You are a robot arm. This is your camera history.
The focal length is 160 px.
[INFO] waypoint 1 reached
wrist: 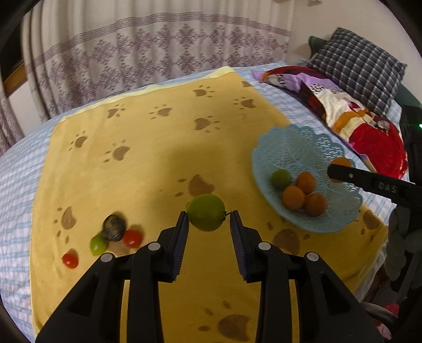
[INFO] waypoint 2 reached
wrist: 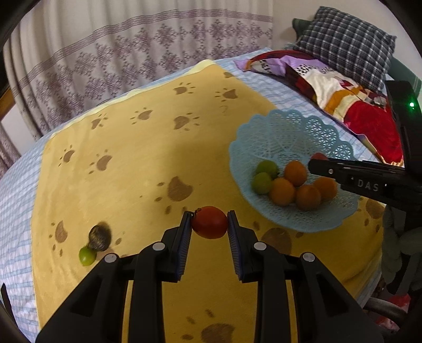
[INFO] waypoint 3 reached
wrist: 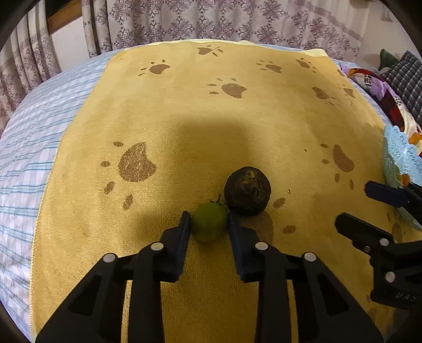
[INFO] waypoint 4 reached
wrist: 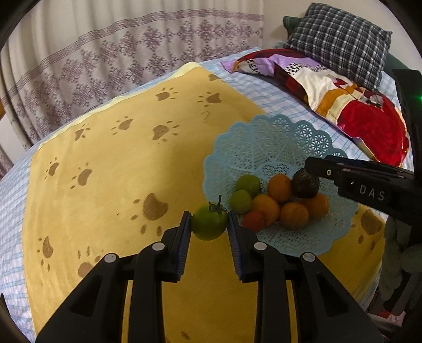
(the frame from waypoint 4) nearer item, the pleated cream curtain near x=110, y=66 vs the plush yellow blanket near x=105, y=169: the plush yellow blanket
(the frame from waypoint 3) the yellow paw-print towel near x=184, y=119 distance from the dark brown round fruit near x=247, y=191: 11.1 cm
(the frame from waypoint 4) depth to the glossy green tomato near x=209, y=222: 10.9 cm
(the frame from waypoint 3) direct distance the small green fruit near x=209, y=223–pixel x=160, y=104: 16.1 cm
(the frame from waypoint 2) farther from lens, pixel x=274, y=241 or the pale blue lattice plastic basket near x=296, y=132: the pale blue lattice plastic basket near x=296, y=132
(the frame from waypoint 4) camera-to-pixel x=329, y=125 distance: 29.7 cm
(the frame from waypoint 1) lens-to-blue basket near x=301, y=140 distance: 29.1 cm
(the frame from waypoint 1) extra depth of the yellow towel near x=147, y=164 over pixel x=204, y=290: 12.5 cm
